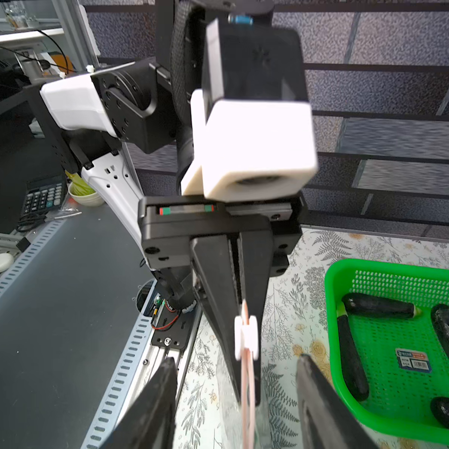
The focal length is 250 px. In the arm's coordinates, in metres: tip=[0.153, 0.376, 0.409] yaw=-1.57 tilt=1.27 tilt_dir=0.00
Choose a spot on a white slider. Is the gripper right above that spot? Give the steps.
White slider: pixel (245, 336)
Where the gripper would land: (235, 395)
Offset right in the picture ≈ 0.005 m
Offset up in the picture ≈ 0.021 m
Picture right, in the arm's axes = (cos(yaw), sin(yaw)) = (cos(-1.57), sin(-1.57)) = (0.001, -1.000)
Picture up, in the arm's axes = (-sin(yaw), cos(yaw)) = (1.000, 0.001)
Move = offset right · picture right + offset up · picture up = 0.005 · (0.001, -1.000) + 0.021 · (1.000, 0.001) = (0.021, -0.005) m
Target = tip + move = (0.153, 0.376) + (0.021, -0.005) = (0.174, 0.371) m
Length of the move = √(0.021² + (-0.005)²) = 0.022 m
Lined up (within 0.02 m)? 0.022 ≥ 0.02, so no
